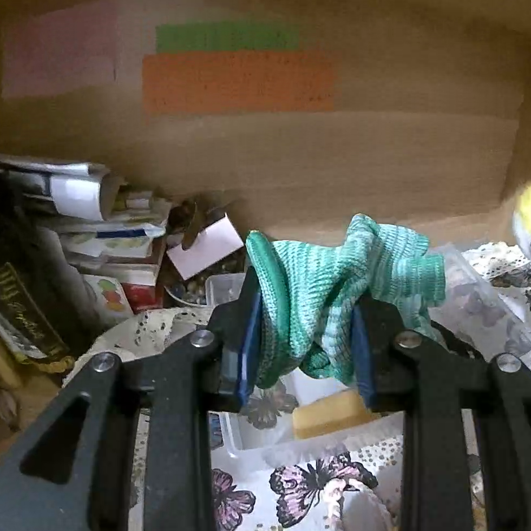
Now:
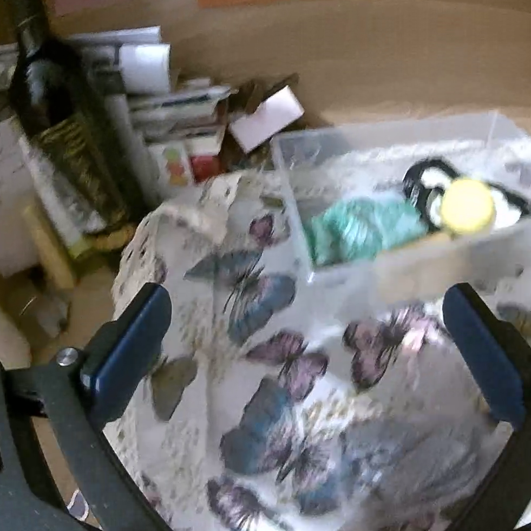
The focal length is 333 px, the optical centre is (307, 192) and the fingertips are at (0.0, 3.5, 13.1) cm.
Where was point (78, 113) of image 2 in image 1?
[8, 264]
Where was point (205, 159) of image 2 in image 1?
[142, 288]
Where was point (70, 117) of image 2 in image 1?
[1, 267]
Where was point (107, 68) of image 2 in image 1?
[39, 197]
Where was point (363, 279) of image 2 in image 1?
[285, 434]
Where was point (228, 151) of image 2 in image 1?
[166, 274]
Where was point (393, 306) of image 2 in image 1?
[318, 454]
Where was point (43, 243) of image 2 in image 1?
out of view
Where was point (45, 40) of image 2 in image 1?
out of view
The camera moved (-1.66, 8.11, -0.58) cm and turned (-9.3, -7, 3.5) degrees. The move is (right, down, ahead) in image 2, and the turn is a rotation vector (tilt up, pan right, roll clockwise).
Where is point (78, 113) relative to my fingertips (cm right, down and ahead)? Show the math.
Same point in image 1: (8, 264)
Lens distortion: too large to triangulate
Depth ≈ 18.1 cm
Right of the camera ≈ -15.4 cm
Down from the camera ≈ -5.3 cm
From the fingertips = (right, down, depth) − fingertips = (-15.4, -5.3, 18.1) − (0.0, 3.5, 13.1) = (-15.4, -8.8, 5.0) cm
Between the fingers? no
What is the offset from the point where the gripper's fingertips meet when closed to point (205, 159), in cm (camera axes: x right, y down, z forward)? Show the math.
Same point in image 1: (142, 288)
Lens distortion: too large to triangulate
Depth ≈ 30.1 cm
Right of the camera ≈ -9.5 cm
Down from the camera ≈ -3.1 cm
From the fingertips = (right, down, depth) − fingertips = (-9.5, -3.1, 30.1) − (0.0, 3.5, 13.1) = (-9.5, -6.6, 17.0) cm
Between the fingers? no
